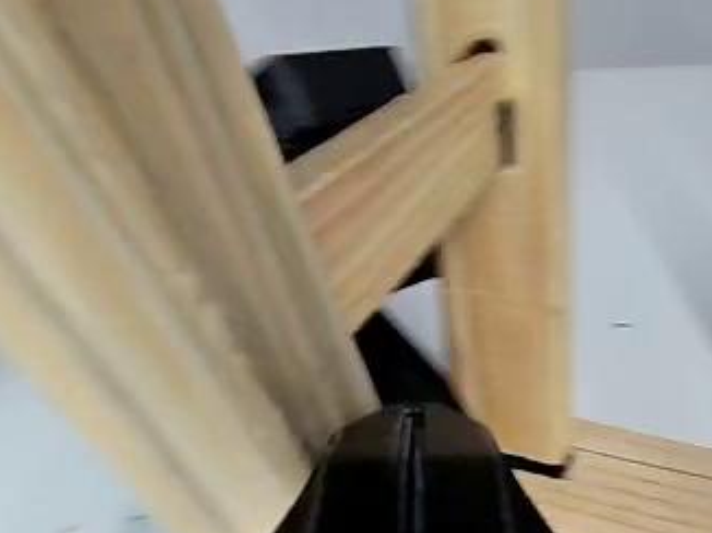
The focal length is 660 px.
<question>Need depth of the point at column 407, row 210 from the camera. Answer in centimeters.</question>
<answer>Around 13.3 centimeters</answer>
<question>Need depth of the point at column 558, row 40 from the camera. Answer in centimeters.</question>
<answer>Around 15.0 centimeters</answer>
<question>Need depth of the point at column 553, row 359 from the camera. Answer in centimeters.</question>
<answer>Around 18.2 centimeters</answer>
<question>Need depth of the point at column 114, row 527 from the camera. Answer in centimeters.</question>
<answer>Around 22.3 centimeters</answer>
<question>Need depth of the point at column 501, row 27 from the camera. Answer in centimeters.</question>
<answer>Around 15.2 centimeters</answer>
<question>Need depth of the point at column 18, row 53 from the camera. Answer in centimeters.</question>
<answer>Around 7.7 centimeters</answer>
